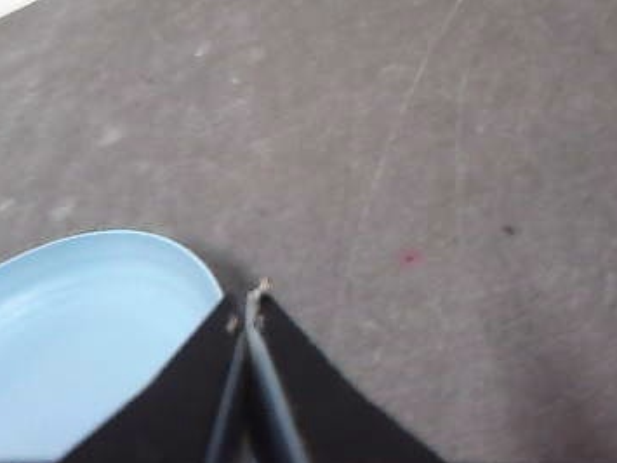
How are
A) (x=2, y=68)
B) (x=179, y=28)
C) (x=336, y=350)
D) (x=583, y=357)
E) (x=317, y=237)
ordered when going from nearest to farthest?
1. (x=583, y=357)
2. (x=336, y=350)
3. (x=317, y=237)
4. (x=179, y=28)
5. (x=2, y=68)

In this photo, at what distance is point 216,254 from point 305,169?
0.058 meters

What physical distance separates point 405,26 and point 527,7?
0.064 meters

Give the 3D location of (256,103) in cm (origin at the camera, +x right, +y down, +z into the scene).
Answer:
(-2.8, -7.0, 42.6)

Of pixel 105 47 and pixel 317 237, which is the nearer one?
pixel 317 237

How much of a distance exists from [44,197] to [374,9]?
0.723 feet

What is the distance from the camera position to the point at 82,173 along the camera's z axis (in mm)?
448

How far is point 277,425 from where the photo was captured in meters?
0.094

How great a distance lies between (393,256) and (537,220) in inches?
2.09

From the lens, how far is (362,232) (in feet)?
1.043

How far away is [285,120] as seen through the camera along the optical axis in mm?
400

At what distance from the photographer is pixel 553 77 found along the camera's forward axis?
1.118 feet

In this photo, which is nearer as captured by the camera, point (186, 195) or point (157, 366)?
point (157, 366)

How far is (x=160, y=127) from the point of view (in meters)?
0.450

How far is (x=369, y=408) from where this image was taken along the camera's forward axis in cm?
9.5

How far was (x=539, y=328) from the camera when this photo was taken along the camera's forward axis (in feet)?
0.841

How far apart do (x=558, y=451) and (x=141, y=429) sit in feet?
0.554

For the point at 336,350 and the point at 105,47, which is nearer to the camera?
the point at 336,350

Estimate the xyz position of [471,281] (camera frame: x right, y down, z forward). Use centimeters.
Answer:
(5.6, 1.7, 28.0)

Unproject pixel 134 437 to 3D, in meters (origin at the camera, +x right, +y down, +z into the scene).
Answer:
(-0.018, 0.022, 0.084)

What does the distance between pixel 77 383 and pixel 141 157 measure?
15.5cm

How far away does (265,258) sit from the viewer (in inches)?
13.02

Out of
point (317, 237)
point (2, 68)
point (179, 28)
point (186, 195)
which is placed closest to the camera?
point (317, 237)
